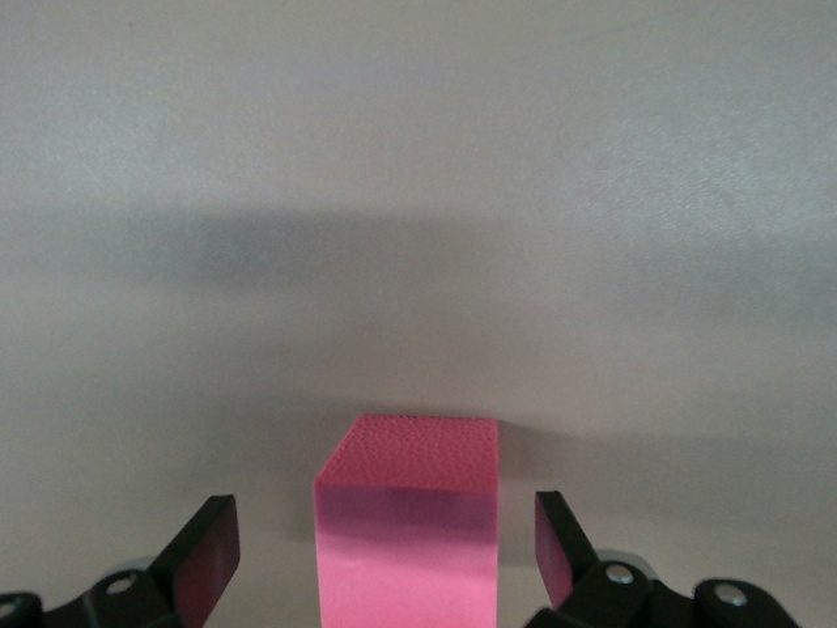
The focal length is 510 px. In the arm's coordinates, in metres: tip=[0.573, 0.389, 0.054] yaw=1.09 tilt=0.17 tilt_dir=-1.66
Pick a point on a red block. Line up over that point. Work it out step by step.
Red block: at (411, 517)
Going straight down, the gripper lands at: (388, 500)
Error right in the image ≈ 0.008 m
Error up in the image ≈ -0.004 m
Image right, in the arm's axes = (cos(yaw), sin(yaw)) = (cos(1.09), sin(1.09)) = (0.462, 0.887)
Image up, in the arm's axes = (-sin(yaw), cos(yaw)) = (-0.887, 0.462)
Move = error right × image right + error up × image up = 0.008 × (0.462, 0.887) + (-0.004) × (-0.887, 0.462) = (0.007, 0.005) m
Goal = tip + move = (0.573, 0.389) + (0.007, 0.005) = (0.580, 0.394) m
Distance to move = √(0.007² + 0.005²) = 0.009 m
Lined up before moving (within 0.02 m)? 0.009 < 0.02, so yes
